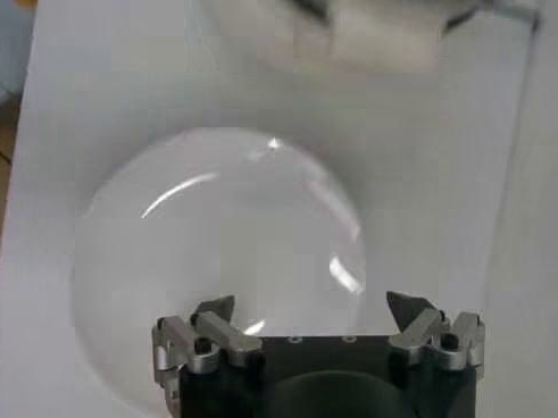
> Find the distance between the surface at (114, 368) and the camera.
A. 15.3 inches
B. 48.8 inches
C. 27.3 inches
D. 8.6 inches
A. 15.3 inches
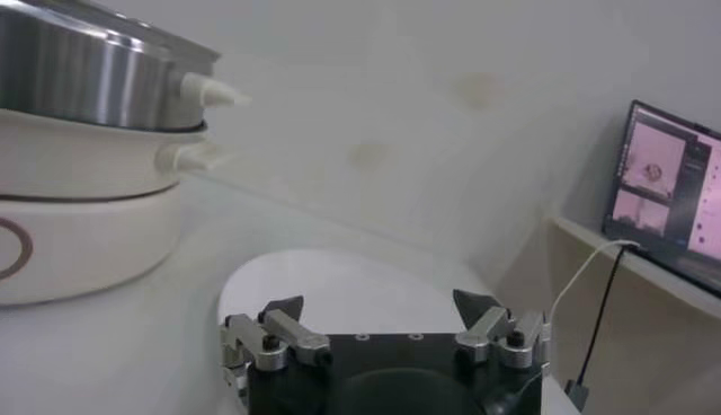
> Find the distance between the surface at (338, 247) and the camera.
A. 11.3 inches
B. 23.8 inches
B. 23.8 inches
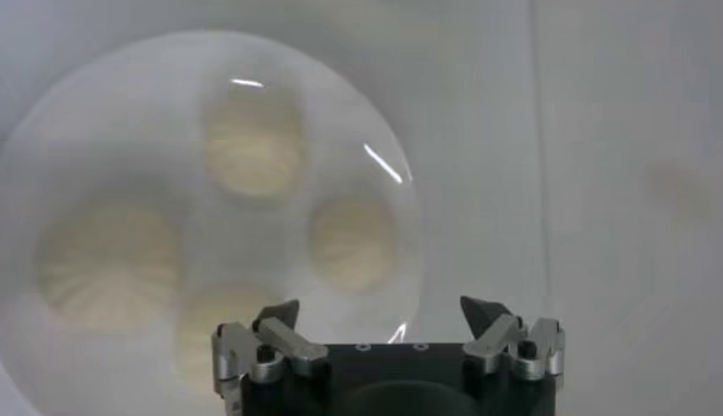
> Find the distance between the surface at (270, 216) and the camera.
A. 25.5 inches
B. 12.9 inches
B. 12.9 inches
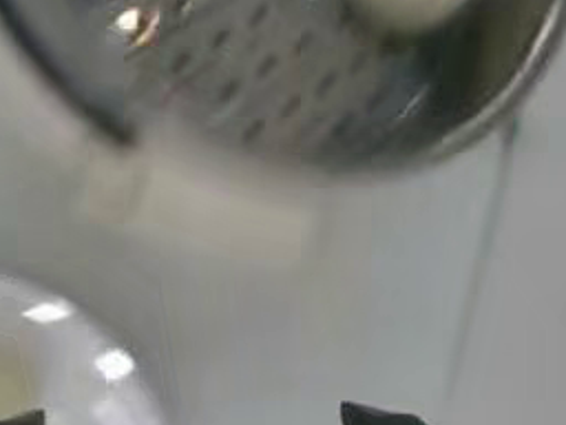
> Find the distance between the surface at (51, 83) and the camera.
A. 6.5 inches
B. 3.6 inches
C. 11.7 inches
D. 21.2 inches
C. 11.7 inches
